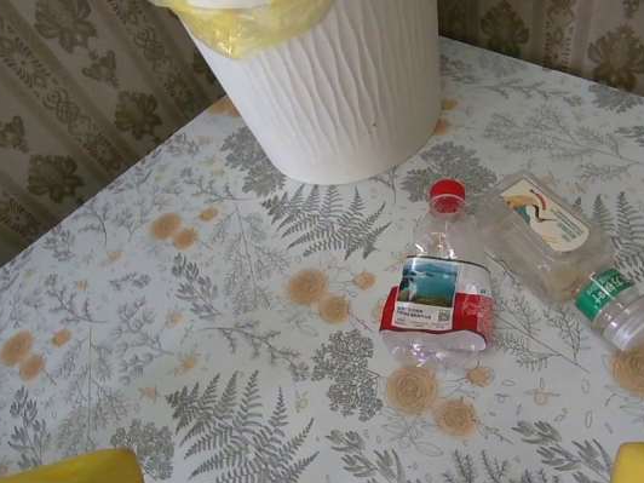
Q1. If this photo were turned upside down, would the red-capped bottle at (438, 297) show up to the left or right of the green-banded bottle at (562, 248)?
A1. right

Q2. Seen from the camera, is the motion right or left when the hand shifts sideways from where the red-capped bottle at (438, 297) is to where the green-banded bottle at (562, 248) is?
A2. right

